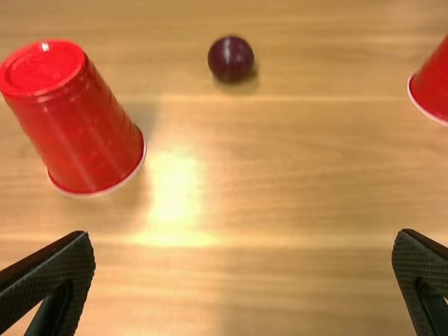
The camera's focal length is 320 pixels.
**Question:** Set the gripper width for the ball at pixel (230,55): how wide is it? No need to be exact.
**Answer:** From the image, the width of the ball at pixel (230,55) is estimated at 5 cm.

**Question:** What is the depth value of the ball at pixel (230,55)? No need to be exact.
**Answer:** From the viewpoint of this photo, the ball at pixel (230,55) is 34 cm away.

